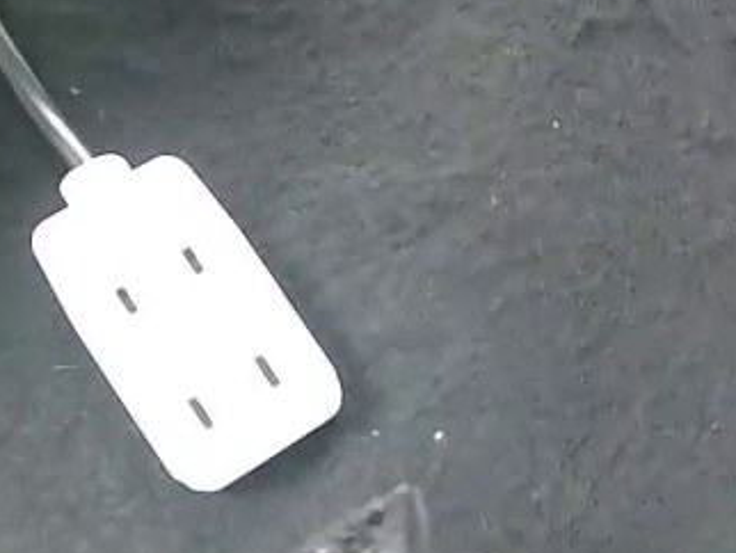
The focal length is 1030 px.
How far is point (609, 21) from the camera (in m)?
0.20
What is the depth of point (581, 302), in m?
0.20
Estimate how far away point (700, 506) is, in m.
0.20
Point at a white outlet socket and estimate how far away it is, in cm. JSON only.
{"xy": [188, 318], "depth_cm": 16.9}
